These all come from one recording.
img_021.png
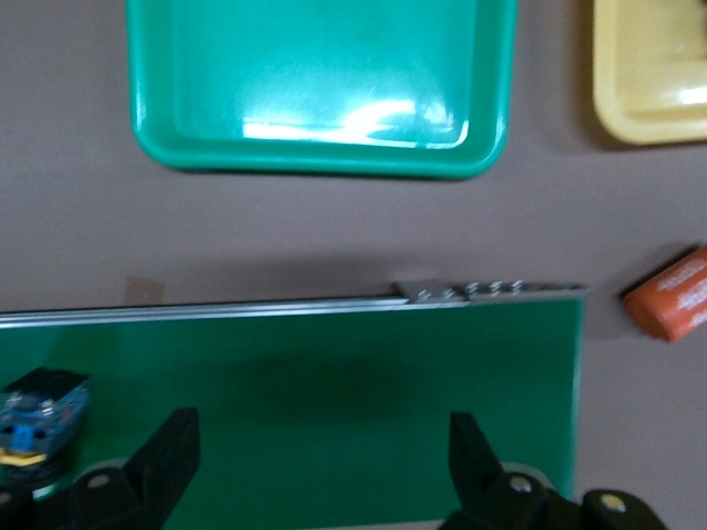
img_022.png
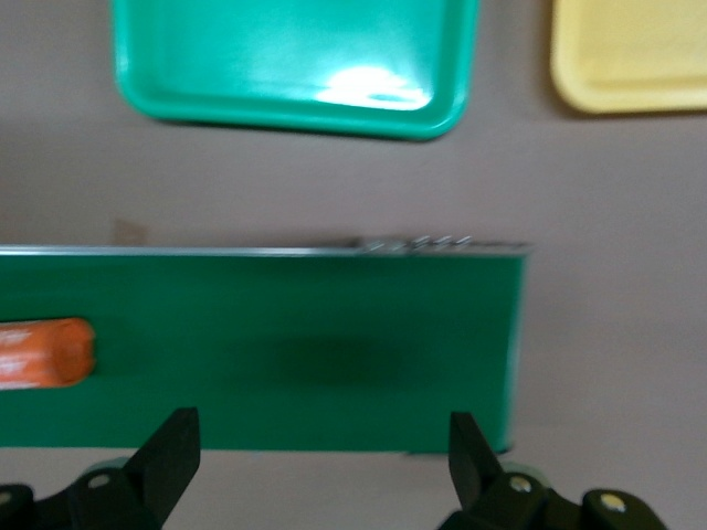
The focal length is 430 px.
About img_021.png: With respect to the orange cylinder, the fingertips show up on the left side of the frame.
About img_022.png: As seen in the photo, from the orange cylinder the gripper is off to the right.
